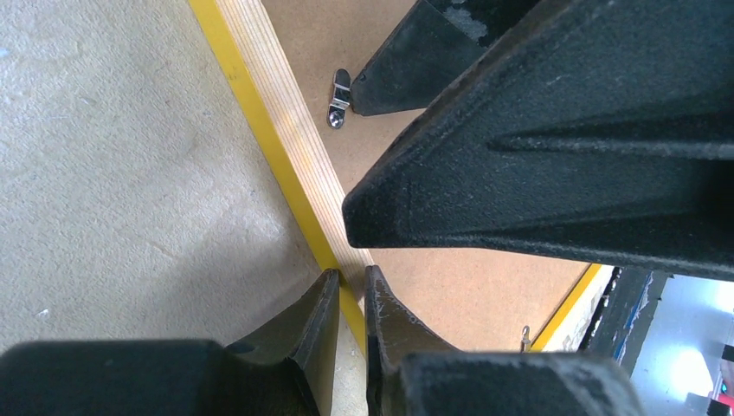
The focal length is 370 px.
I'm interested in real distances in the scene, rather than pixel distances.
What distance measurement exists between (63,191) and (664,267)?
0.15 meters

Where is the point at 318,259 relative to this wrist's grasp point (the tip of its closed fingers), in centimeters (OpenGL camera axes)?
(-1.4, 0.5, -0.6)

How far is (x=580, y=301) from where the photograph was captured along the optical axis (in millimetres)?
298

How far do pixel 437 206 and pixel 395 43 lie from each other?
83 mm

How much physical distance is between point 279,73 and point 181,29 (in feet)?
0.11

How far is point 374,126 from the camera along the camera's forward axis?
164 millimetres

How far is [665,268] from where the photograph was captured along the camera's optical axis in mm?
69

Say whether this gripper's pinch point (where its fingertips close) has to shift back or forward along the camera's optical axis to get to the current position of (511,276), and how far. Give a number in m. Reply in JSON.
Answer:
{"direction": "forward", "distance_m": 0.093}

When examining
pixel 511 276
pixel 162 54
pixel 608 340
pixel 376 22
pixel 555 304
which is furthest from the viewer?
pixel 608 340

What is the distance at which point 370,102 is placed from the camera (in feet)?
0.48

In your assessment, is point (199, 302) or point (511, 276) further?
point (511, 276)

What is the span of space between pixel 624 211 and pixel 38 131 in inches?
5.78

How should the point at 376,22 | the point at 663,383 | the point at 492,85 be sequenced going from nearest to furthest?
the point at 492,85
the point at 376,22
the point at 663,383

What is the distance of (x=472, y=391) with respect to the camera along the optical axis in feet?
0.10

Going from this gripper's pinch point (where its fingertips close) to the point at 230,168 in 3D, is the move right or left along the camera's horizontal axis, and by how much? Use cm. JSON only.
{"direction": "left", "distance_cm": 4.3}

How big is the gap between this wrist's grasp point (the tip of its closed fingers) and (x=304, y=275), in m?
0.02

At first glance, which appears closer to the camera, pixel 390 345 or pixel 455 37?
pixel 390 345

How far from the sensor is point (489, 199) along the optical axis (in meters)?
0.07

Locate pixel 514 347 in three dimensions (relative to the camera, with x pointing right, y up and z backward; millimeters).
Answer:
(12, -12, -32)

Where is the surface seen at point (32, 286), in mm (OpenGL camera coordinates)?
(-96, -21, -104)

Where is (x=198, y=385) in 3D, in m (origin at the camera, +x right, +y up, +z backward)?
(-0.015, -0.015, -0.033)

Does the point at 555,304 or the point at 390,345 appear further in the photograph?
the point at 555,304

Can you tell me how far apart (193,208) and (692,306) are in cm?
66.3

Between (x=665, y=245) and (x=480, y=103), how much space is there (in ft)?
0.15

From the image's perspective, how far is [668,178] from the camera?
6.8cm

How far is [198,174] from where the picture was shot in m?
0.13

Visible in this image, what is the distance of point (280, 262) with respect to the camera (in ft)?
0.49
